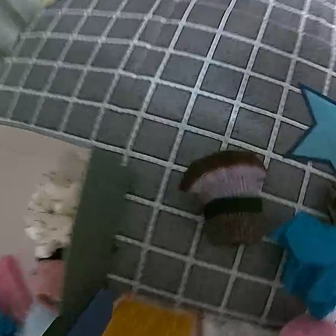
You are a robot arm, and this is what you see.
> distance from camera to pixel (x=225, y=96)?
~0.257 metres
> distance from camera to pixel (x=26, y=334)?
~0.199 metres
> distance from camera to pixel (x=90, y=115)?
~0.271 metres
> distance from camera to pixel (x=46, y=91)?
~0.284 metres
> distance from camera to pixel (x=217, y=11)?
~0.274 metres
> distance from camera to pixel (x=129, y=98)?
~0.268 metres
